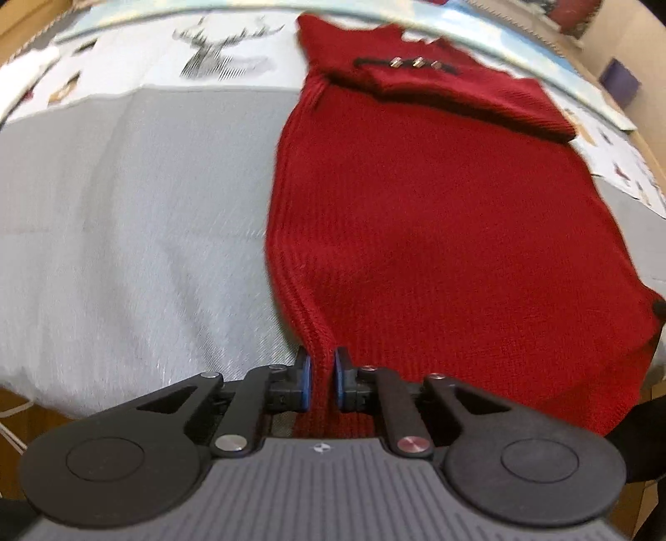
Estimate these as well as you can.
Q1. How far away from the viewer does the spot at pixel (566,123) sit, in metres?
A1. Approx. 0.343 metres.

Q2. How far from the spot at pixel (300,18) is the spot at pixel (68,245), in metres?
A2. Approx. 0.428 metres.

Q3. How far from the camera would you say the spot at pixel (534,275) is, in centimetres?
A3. Approx. 22.9 centimetres.

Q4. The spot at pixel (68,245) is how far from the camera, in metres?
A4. Approx. 0.192 metres.

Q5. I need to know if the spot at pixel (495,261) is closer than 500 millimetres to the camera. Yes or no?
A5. Yes.

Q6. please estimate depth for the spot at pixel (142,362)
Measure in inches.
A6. Approx. 6.8 inches.

